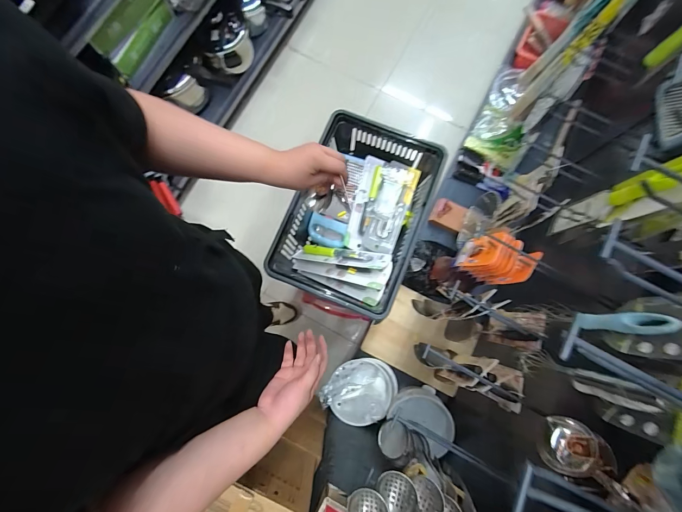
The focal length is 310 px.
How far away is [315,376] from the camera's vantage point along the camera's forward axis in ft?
1.645

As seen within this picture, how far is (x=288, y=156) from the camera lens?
19.04 inches

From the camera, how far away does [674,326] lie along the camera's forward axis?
12.70 inches

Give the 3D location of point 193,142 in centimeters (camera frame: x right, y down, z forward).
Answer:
(-21.4, -16.5, 44.8)

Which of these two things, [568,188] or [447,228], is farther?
[447,228]

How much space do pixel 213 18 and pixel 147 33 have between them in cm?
33.0

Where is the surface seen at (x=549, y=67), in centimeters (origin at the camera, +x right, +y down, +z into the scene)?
(66.7, -60.5, 99.2)

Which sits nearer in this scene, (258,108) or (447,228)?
(447,228)

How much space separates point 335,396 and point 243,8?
1738mm

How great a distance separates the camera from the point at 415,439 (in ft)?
2.674

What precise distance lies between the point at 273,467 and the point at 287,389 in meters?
0.322

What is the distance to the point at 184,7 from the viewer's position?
3.622 feet

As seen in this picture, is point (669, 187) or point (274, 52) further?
point (274, 52)

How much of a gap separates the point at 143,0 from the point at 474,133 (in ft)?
4.425

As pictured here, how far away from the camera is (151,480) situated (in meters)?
0.365

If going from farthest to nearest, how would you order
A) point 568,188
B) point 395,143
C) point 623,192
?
point 395,143, point 568,188, point 623,192

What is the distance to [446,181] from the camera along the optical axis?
142.1 cm

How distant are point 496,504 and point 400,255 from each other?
1.997 ft

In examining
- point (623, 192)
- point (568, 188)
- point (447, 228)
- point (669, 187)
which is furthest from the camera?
point (447, 228)

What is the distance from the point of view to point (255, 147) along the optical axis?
0.480m

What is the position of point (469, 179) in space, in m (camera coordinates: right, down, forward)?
(0.570, -0.341, 1.373)

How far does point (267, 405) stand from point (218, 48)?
1.501 meters

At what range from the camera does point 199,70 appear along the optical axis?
126.7cm
